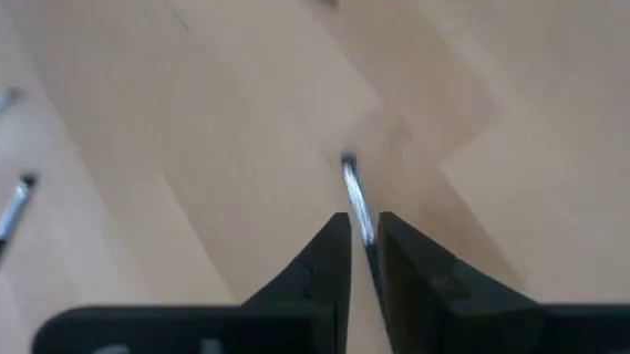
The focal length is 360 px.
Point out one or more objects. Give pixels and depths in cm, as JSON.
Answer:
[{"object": "thin brush", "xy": [355, 199], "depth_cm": 20.3}]

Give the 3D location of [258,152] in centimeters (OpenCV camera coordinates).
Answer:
(-3.4, -1.5, 22.3)

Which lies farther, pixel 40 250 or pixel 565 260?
pixel 40 250

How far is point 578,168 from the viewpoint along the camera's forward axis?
0.178 metres

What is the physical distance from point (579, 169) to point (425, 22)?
0.376 feet

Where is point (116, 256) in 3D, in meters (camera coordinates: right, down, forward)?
(-0.130, 0.052, 0.241)

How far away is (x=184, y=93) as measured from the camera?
0.788 feet

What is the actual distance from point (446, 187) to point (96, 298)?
0.233m

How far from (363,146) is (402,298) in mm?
135

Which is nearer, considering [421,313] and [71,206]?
[421,313]

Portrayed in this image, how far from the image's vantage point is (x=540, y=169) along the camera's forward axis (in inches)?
7.16

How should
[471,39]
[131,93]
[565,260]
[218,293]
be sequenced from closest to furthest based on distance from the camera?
1. [565,260]
2. [471,39]
3. [218,293]
4. [131,93]

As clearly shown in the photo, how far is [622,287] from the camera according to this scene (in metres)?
0.168

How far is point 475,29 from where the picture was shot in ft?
0.646

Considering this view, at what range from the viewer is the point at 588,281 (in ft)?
0.564

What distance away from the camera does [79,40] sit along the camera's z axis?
268 mm

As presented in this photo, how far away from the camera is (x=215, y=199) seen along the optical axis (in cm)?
22.7

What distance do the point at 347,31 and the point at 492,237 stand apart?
14.4 cm
